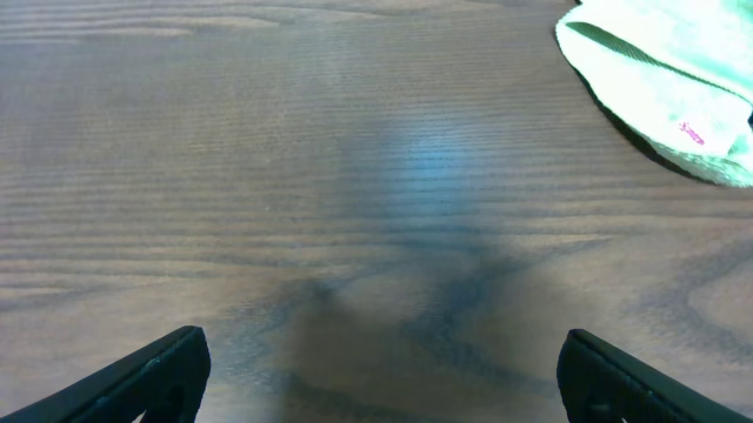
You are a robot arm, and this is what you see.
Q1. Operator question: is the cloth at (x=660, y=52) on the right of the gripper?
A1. Yes

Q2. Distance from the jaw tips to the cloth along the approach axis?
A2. Looks like 18.5 cm.

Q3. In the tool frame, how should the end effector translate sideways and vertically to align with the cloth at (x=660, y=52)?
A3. Move the gripper 17.5 cm right and 5.8 cm up.

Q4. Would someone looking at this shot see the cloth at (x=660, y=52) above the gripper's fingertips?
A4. Yes.

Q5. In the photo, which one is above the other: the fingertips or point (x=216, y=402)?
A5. The fingertips appear above point (x=216, y=402) in the photo.

